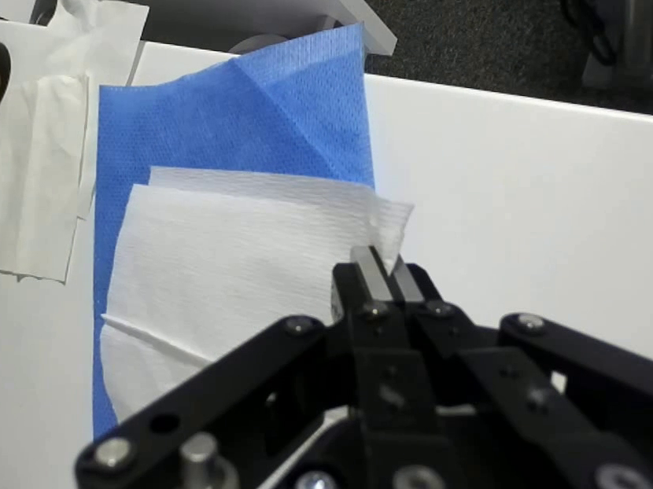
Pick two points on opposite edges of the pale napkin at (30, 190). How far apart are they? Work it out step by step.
Physical size ≈ 19.0 cm
Opposite edges: (23, 274), (41, 78)
Apparent size = √((41 - 23)² + (274 - 78)²) = 197 px
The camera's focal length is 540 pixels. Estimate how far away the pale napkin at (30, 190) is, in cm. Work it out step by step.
Distance = focal length · physical size / apparent size = 540 · 19.0 / 197 = 52.1 cm
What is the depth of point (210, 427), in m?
0.09
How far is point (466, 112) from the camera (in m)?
0.30
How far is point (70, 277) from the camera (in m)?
0.48
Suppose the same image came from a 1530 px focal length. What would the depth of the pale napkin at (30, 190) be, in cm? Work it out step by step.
Distance = focal length · physical size / apparent size = 1530 · 19.0 / 197 = 147.6 cm
